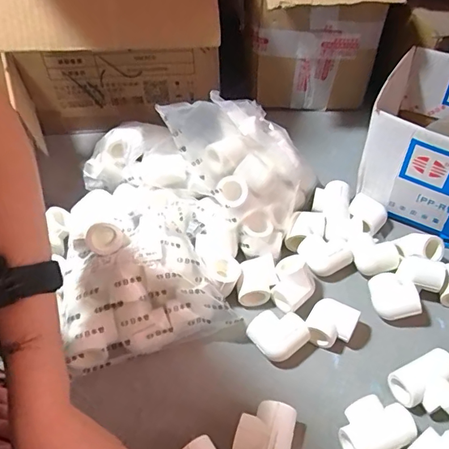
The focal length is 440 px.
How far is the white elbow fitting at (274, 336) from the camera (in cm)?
46.4
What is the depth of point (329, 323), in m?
0.458
